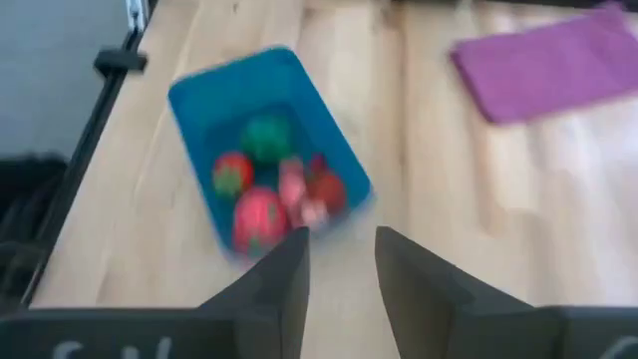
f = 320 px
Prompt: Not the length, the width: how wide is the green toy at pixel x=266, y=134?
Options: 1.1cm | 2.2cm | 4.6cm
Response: 4.6cm

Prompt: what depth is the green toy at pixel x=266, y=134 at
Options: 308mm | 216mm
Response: 308mm

